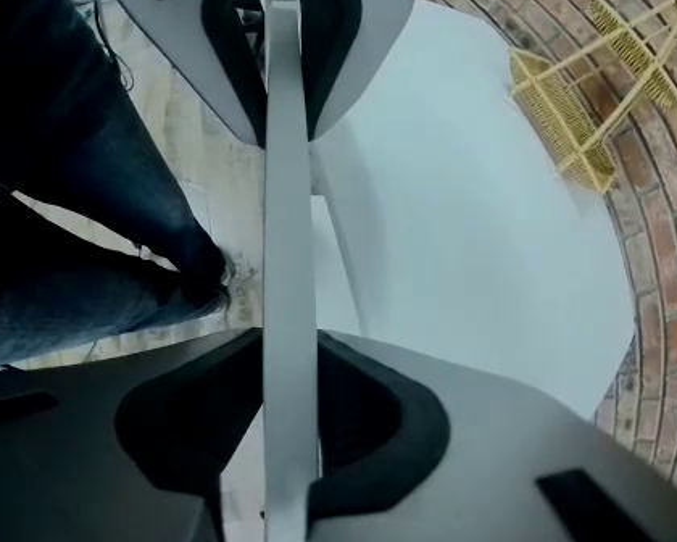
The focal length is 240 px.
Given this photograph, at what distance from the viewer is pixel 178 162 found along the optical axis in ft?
2.706

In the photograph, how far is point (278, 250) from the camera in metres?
0.094

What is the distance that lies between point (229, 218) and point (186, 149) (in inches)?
15.79

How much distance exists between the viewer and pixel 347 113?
211mm

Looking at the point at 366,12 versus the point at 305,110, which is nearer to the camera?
the point at 366,12

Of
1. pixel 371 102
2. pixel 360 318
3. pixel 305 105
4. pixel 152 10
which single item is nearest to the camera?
pixel 152 10

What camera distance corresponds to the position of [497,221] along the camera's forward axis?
25.3cm

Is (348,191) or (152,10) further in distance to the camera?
(348,191)

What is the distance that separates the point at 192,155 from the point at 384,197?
1012 mm

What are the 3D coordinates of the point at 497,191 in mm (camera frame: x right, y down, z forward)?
(190, -83, 263)

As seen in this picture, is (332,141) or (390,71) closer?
(332,141)

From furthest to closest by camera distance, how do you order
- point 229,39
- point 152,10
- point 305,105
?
point 305,105 > point 229,39 > point 152,10

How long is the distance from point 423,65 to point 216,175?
2.900ft

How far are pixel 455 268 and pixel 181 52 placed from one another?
0.246 metres

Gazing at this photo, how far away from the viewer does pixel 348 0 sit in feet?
0.169

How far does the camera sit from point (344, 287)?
0.190 m

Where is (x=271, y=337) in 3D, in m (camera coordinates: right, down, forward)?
(-0.022, 0.024, 0.084)

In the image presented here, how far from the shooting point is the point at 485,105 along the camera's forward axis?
0.966ft

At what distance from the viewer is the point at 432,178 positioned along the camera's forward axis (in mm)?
232

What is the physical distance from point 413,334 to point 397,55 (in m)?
0.339

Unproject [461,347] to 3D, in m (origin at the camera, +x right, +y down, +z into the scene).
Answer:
(0.107, 0.068, 0.213)

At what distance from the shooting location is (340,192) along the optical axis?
19.5 cm

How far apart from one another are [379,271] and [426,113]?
20.0cm
